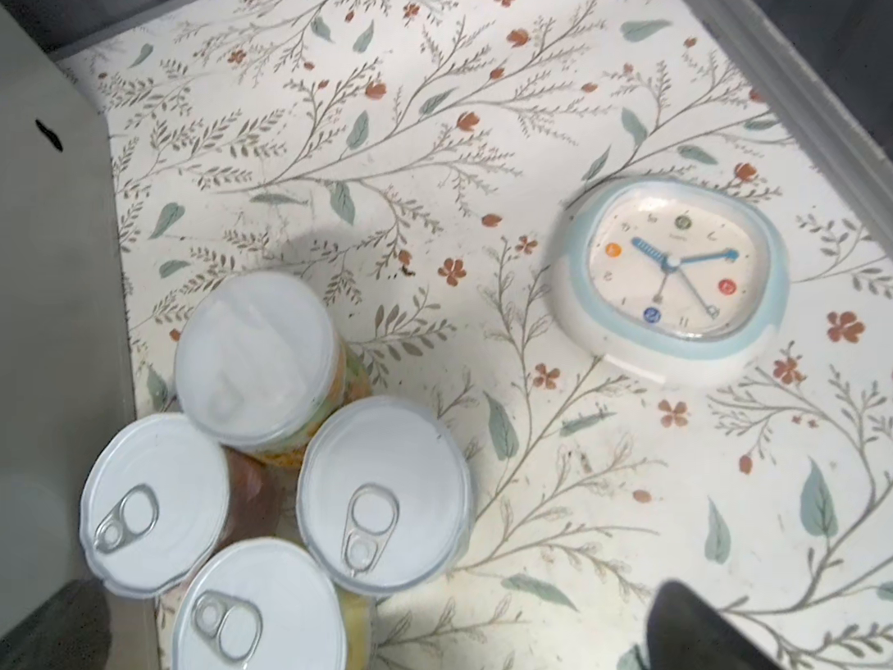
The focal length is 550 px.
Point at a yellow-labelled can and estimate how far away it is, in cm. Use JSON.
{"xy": [260, 649], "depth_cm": 22.1}
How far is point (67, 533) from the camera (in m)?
0.26
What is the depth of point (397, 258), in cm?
34.4
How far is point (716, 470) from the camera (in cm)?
26.3
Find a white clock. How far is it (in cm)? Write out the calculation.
Location: (670, 278)
Opposite edges: (643, 378), (694, 187)
Apparent span = √((694 - 643)² + (378 - 187)²) = 198 px
True span ≈ 9.7 cm
Distance from the camera = focal length · true span / apparent span = 550 · 9.7 / 198 = 26.9 cm
